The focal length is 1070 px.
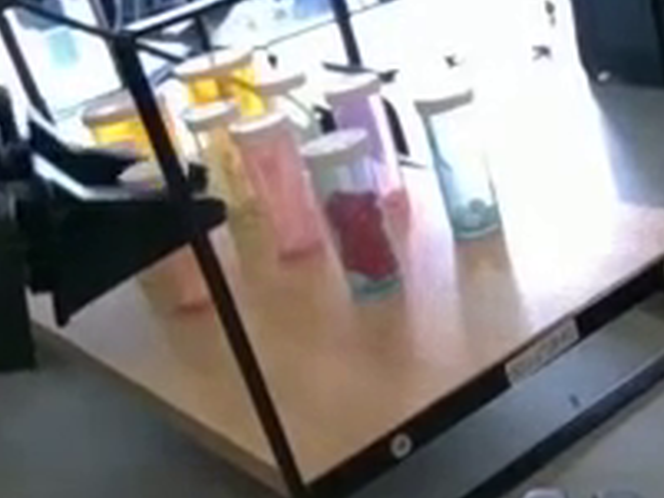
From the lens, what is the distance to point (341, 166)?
17.59 inches

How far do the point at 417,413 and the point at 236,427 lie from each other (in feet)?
0.20

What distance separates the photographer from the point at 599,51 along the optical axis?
3.47m

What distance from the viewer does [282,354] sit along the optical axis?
41.1cm

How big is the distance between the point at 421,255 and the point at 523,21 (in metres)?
3.44

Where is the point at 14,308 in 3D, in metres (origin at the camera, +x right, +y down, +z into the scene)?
(-0.105, 0.021, 0.385)

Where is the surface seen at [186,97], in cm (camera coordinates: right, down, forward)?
(-7.5, -8.0, 60.7)

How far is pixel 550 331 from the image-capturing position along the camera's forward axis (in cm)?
36.5

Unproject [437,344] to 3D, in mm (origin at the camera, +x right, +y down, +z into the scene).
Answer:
(38, 34, 380)

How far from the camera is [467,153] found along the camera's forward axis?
1.490 ft

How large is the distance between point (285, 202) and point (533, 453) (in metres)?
0.18

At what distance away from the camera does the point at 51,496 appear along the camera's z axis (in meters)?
0.46

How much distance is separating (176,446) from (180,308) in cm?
6.1

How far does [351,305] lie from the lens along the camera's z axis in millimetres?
433

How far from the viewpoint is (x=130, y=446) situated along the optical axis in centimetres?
47.9

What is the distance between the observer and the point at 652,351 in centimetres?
41.3
